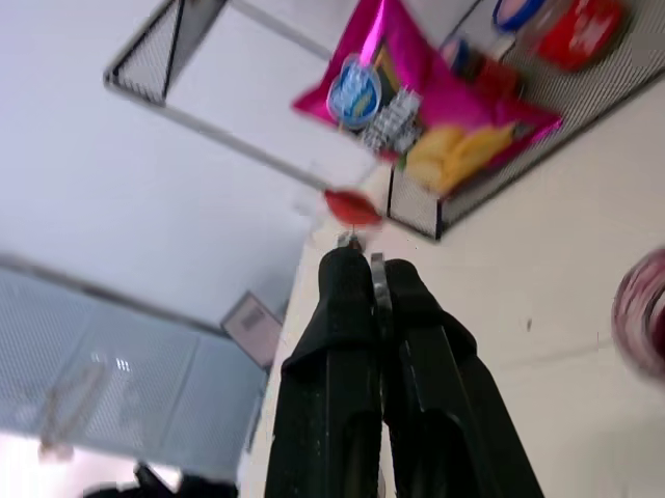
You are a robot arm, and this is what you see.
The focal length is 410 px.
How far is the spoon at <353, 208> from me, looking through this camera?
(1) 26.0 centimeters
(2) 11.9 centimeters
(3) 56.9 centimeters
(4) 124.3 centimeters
(3) 56.9 centimeters

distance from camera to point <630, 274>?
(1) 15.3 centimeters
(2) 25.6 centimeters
(1) 15.3 centimeters

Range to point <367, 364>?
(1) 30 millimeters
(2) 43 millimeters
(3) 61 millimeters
(3) 61 millimeters

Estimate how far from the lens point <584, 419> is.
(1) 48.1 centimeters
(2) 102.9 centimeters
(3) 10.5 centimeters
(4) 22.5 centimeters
(4) 22.5 centimeters

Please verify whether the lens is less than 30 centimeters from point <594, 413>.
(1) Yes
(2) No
(1) Yes

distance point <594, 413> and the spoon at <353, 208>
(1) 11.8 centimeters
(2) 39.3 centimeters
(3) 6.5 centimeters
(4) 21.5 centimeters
(2) 39.3 centimeters

